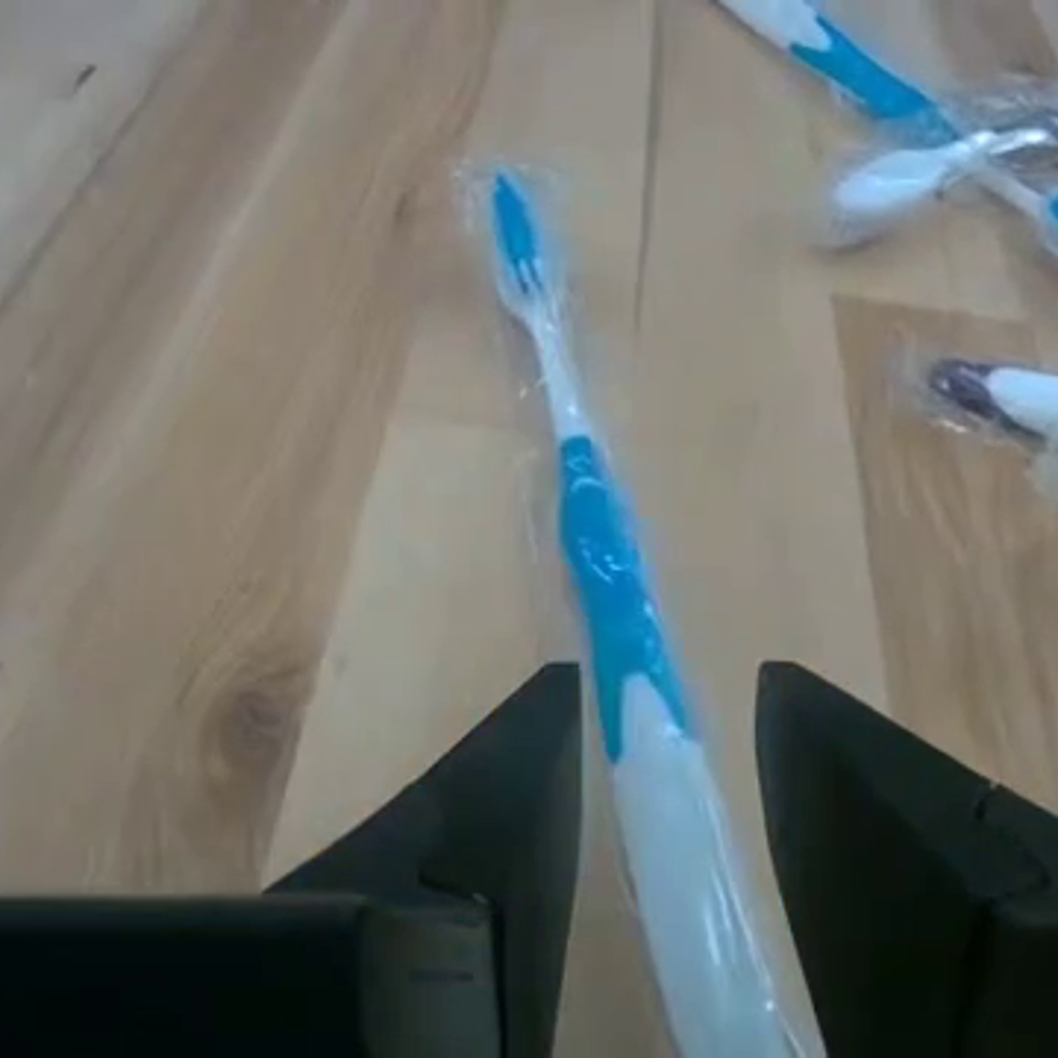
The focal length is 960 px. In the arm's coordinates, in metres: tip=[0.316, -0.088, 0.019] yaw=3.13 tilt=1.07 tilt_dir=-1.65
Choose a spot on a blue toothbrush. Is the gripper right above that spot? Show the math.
Blue toothbrush: pixel (671, 812)
Where the gripper would land: (650, 797)
Offset right in the image: about 0.003 m
Offset up in the image: about -0.002 m
Image right, in the arm's axes = (cos(yaw), sin(yaw)) = (cos(3.13), sin(3.13)) = (-1.000, 0.012)
Image up, in the arm's axes = (-sin(yaw), cos(yaw)) = (-0.012, -1.000)
Move = offset right * image right + offset up * image up = 0.003 * (-1.000, 0.012) + (-0.002) * (-0.012, -1.000) = (-0.003, 0.002) m
New position = tip + move = (0.316, -0.088) + (-0.003, 0.002) = (0.313, -0.086) m
Distance to move = sqrt((-0.003)^2 + 0.002^2) = 0.004 m
Lined up (within 0.02 m)? 0.004 < 0.02, so yes
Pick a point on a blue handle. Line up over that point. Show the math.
Blue handle: pixel (595, 518)
Where the gripper would land: (650, 797)
Offset right in the image: about -0.008 m
Offset up in the image: about 0.049 m
Image right, in the arm's axes = (cos(yaw), sin(yaw)) = (cos(3.13), sin(3.13)) = (-1.000, 0.012)
Image up, in the arm's axes = (-sin(yaw), cos(yaw)) = (-0.012, -1.000)
Move = offset right * image right + offset up * image up = -0.008 * (-1.000, 0.012) + 0.049 * (-0.012, -1.000) = (0.007, -0.049) m
New position = tip + move = (0.316, -0.088) + (0.007, -0.049) = (0.323, -0.137) m
Distance to move = sqrt(0.007^2 + (-0.049)^2) = 0.049 m
Lined up before the move (within 0.02 m)? 0.049 >= 0.02, so no
